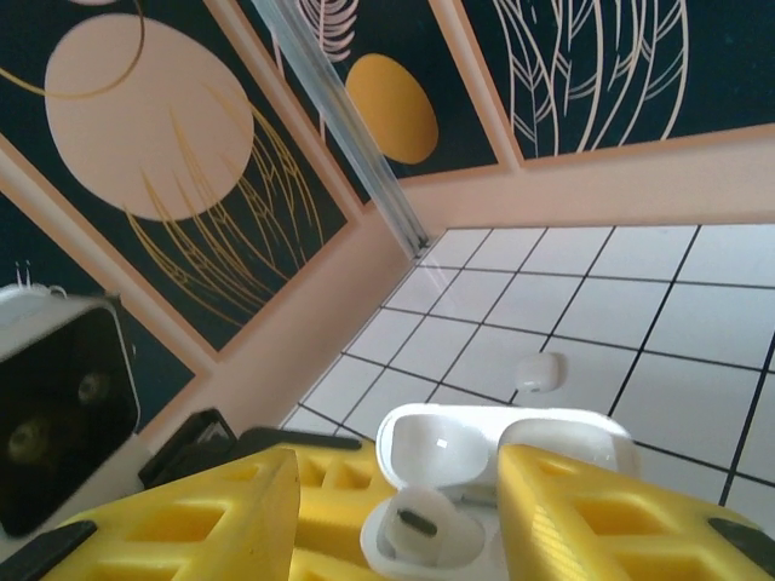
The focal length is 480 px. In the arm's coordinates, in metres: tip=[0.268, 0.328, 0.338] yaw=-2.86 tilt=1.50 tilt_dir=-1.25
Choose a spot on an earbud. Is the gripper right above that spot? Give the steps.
Earbud: at (429, 533)
Going straight down, the gripper lands at: (431, 511)
Gap right in the image ≈ -0.001 m
Gap up in the image ≈ -0.004 m
Image right, in the arm's axes = (cos(yaw), sin(yaw)) = (cos(-2.86), sin(-2.86)) = (-0.961, -0.278)
Image up, in the arm's axes = (-sin(yaw), cos(yaw)) = (0.278, -0.961)
Move = gap right × image right + gap up × image up = -0.001 × (-0.961, -0.278) + (-0.004) × (0.278, -0.961) = (0.000, 0.004) m
Goal = tip + move = (0.268, 0.328) + (0.000, 0.004) = (0.268, 0.332) m
Distance to move = √(0.000² + 0.004²) = 0.004 m
Lined up (within 0.02 m)? 0.004 < 0.02, so yes
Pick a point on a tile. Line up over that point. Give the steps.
Tile: at (682, 406)
Going straight down, the gripper lands at: (431, 511)
Gap right in the image ≈ 0.115 m
Gap up in the image ≈ 0.238 m
Image right, in the arm's axes = (cos(yaw), sin(yaw)) = (cos(-2.86), sin(-2.86)) = (-0.961, -0.278)
Image up, in the arm's axes = (-sin(yaw), cos(yaw)) = (0.278, -0.961)
Move = gap right × image right + gap up × image up = 0.115 × (-0.961, -0.278) + 0.238 × (0.278, -0.961) = (-0.044, -0.261) m
Goal = tip + move = (0.268, 0.328) + (-0.044, -0.261) = (0.224, 0.067) m
Distance to move = √((-0.044)² + (-0.261)²) = 0.265 m
Lined up before moving (within 0.02 m)? 0.265 ≥ 0.02, so no
